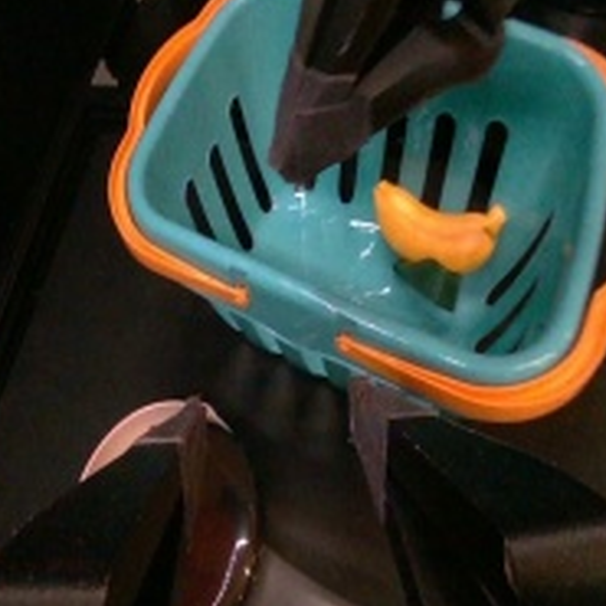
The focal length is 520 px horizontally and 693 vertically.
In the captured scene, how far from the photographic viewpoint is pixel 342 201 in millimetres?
435

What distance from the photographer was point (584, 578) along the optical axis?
0.073 metres

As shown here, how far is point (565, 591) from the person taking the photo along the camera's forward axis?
0.072 m

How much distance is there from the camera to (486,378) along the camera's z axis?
0.730ft

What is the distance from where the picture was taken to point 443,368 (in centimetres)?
23.2

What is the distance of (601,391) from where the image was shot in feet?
1.168

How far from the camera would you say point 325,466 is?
35.0 centimetres

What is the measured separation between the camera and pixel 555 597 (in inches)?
2.84

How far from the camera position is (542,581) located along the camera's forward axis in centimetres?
7.2
